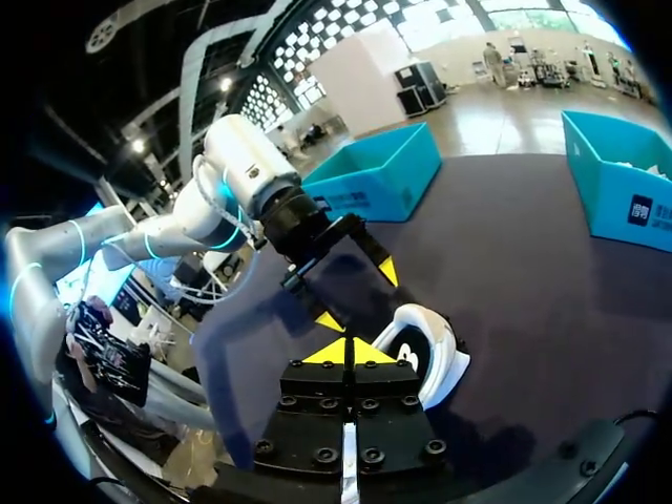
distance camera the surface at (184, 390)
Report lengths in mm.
Roughly 1218 mm.

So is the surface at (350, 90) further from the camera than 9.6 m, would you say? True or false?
false

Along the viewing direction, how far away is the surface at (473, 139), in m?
Maybe 2.383 m.

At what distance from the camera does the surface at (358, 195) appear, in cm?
The camera is 51.5 cm from the surface at (358, 195).

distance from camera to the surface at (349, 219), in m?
Its depth is about 0.275 m.

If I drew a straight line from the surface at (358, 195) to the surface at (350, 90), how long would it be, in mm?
I get 5860 mm.

